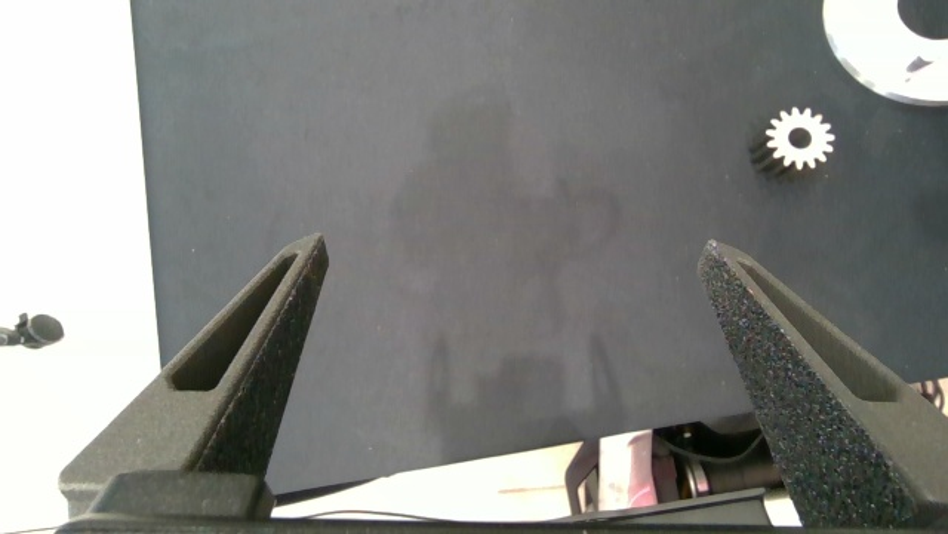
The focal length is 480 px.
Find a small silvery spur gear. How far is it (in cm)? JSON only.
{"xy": [794, 146], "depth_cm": 32.9}
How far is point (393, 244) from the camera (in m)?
0.36
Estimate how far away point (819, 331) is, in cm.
9.3
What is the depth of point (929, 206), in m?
0.33
